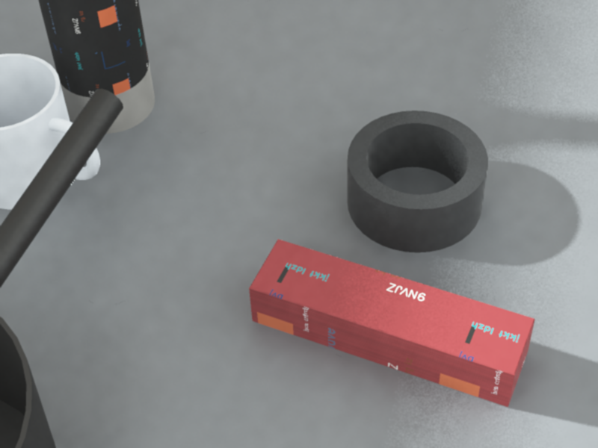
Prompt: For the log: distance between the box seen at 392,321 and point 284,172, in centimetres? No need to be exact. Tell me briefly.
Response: Point 284,172 lies at a distance from the box seen at 392,321 of about 20 cm.

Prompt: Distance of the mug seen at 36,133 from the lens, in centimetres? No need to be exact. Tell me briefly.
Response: The range from the camera to the mug seen at 36,133 is 80 cm.

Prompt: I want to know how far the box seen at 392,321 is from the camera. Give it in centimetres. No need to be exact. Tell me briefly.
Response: The camera is separated from the box seen at 392,321 by 72 cm.

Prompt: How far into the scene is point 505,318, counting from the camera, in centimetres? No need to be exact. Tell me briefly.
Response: The distance between the lens and point 505,318 is 72 cm.

